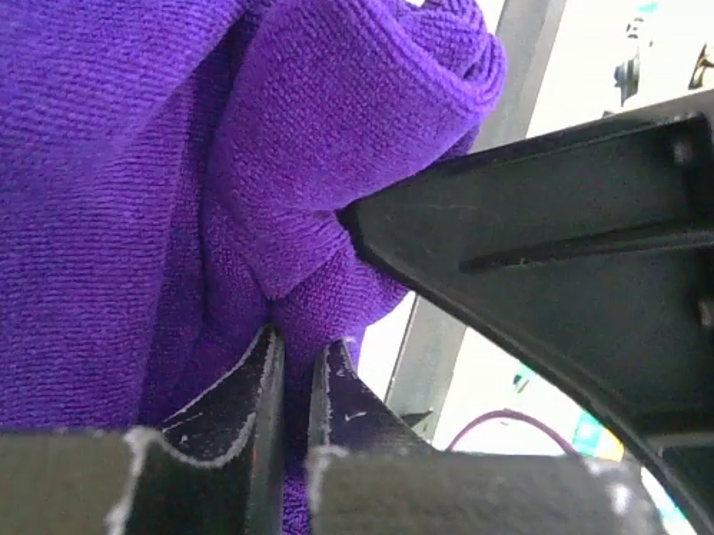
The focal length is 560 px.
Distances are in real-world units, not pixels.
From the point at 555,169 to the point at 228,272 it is 7.4 cm.
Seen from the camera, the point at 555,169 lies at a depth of 11.8 cm.
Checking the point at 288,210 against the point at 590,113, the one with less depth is the point at 288,210.
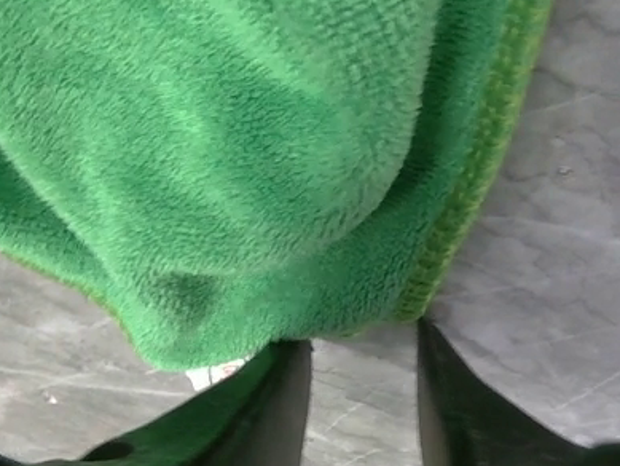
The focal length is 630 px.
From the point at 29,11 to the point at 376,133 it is 5.5 cm.
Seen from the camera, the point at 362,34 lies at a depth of 8.2 cm.
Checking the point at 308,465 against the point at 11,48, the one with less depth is the point at 11,48.
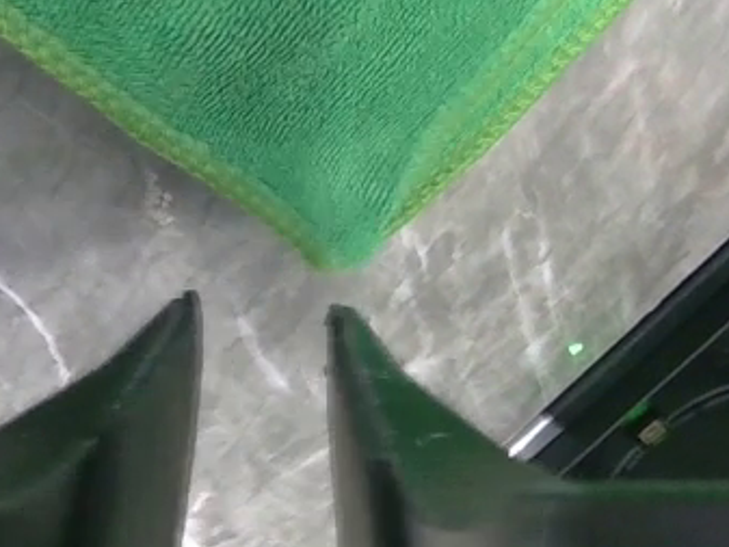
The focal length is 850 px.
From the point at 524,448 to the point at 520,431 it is 0.8 cm.
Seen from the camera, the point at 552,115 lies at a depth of 19.0 cm.
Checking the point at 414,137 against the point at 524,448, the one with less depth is the point at 414,137.
